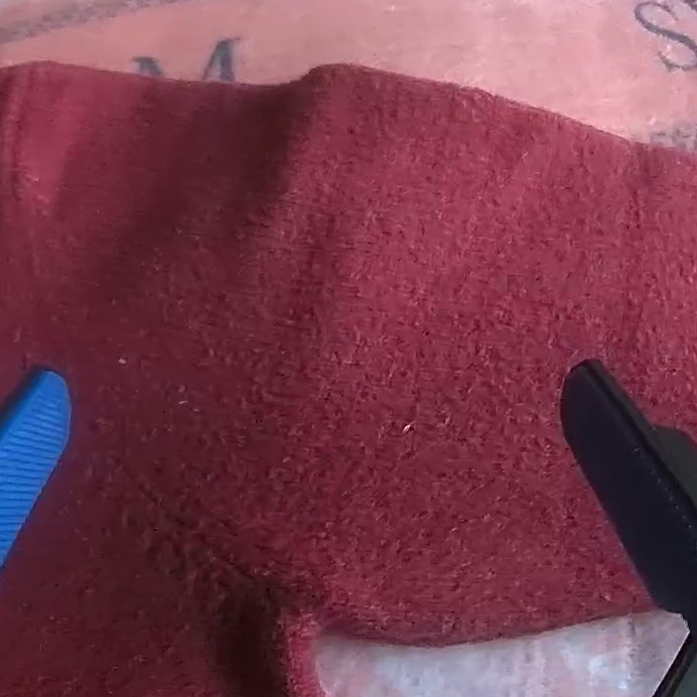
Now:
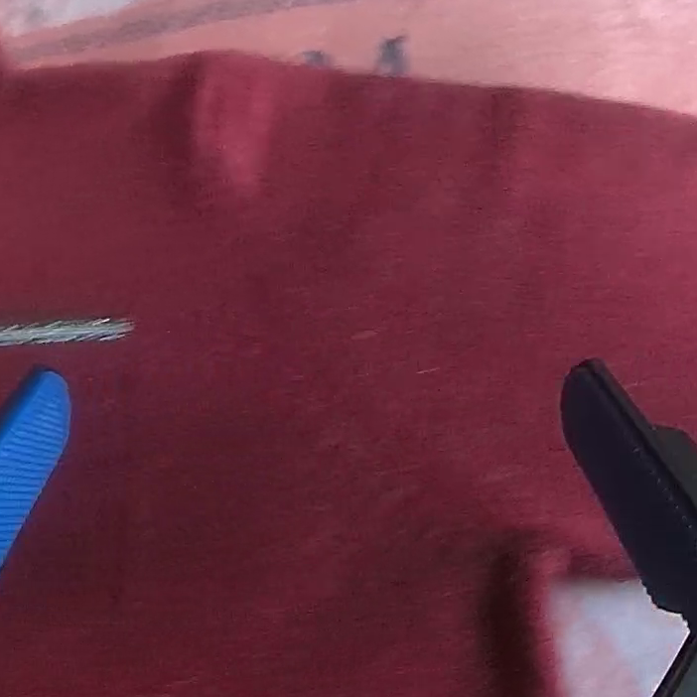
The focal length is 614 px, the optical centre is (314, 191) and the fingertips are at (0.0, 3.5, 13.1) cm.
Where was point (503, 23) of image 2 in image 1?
[356, 17]
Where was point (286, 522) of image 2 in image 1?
[55, 547]
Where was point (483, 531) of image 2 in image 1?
[237, 580]
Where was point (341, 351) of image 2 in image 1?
[107, 376]
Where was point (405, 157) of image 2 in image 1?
[198, 168]
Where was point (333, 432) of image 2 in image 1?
[96, 460]
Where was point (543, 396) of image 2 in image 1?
[308, 435]
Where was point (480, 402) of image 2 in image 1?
[237, 438]
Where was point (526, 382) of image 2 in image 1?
[293, 416]
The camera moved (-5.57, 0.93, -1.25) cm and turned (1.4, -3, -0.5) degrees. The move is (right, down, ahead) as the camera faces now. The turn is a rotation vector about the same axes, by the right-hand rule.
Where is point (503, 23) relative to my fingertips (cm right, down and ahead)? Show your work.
Same point in image 1: (356, 17)
Lens distortion: too large to triangulate
Depth by eye ≈ 25.2 cm
Right of the camera ≈ 8.3 cm
Down from the camera ≈ -7.4 cm
Offset = (right, down, depth) − fingertips = (8.3, -7.4, 25.2) − (0.0, 3.5, 13.1) = (8.3, -10.9, 12.1) cm
If I closed now, would that point be between the fingertips? no
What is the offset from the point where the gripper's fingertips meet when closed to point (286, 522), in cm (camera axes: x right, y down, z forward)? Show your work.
Same point in image 1: (55, 547)
Lens distortion: too large to triangulate
Depth by eye ≈ 14.7 cm
Right of the camera ≈ -0.7 cm
Down from the camera ≈ 8.8 cm
Offset = (right, down, depth) − fingertips = (-0.7, 8.8, 14.7) − (0.0, 3.5, 13.1) = (-0.7, 5.3, 1.6) cm
If I closed now, would that point be between the fingertips? no
